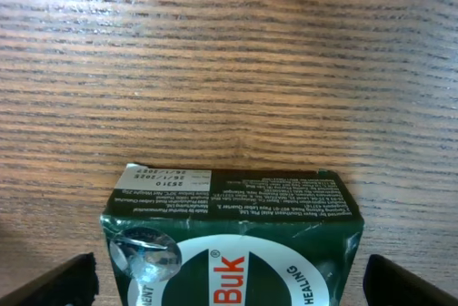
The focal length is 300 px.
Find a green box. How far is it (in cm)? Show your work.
Pixel: (232, 227)
Opposite edges: (107, 245), (357, 245)
Span in the image = 357 - 107 = 250 px
Real span ≈ 6.2 cm
Depth = focal length · real span / span in the image = 300 · 6.2 / 250 = 7.4 cm
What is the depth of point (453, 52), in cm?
7.3
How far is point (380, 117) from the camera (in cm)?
8.1
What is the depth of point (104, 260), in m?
0.11
